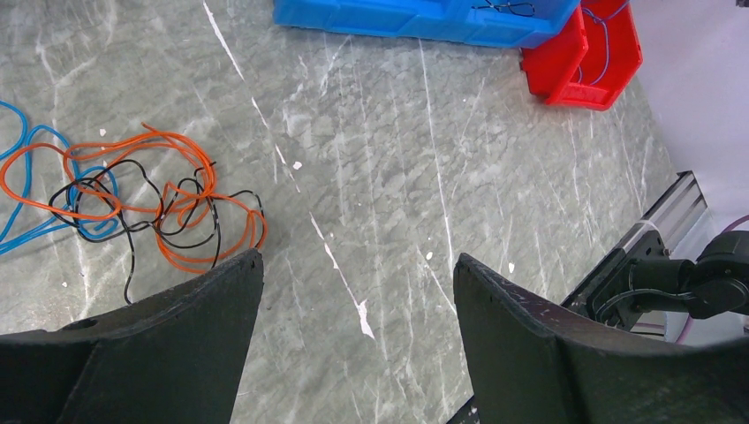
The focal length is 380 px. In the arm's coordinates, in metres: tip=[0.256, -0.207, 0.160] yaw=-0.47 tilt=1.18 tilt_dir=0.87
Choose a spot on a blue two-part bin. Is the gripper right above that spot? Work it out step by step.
Blue two-part bin: at (435, 19)
Going straight down, the gripper lands at: (265, 279)
Offset right in the picture ≈ 0.113 m
Offset up in the picture ≈ 0.220 m
Picture right, in the arm's axes = (cos(yaw), sin(yaw)) = (cos(-0.47), sin(-0.47)) = (0.892, -0.453)
Picture up, in the arm's axes = (-sin(yaw), cos(yaw)) = (0.453, 0.892)
Move = offset right * picture right + offset up * picture up = 0.113 * (0.892, -0.453) + 0.220 * (0.453, 0.892) = (0.200, 0.145) m
Goal = tip + move = (0.256, -0.207) + (0.200, 0.145) = (0.456, -0.062) m
Distance to move = sqrt(0.200^2 + 0.145^2) = 0.247 m
Lined up (within 0.02 m)? 0.247 >= 0.02, so no
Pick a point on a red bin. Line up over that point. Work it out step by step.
Red bin: at (563, 65)
Going straight down, the gripper lands at: (265, 279)
Offset right in the picture ≈ 0.287 m
Offset up in the picture ≈ 0.237 m
Picture right, in the arm's axes = (cos(yaw), sin(yaw)) = (cos(-0.47), sin(-0.47)) = (0.892, -0.453)
Picture up, in the arm's axes = (-sin(yaw), cos(yaw)) = (0.453, 0.892)
Move = offset right * picture right + offset up * picture up = 0.287 * (0.892, -0.453) + 0.237 * (0.453, 0.892) = (0.363, 0.081) m
Goal = tip + move = (0.256, -0.207) + (0.363, 0.081) = (0.619, -0.126) m
Distance to move = sqrt(0.363^2 + 0.081^2) = 0.372 m
Lined up already (within 0.02 m)? 0.372 >= 0.02, so no
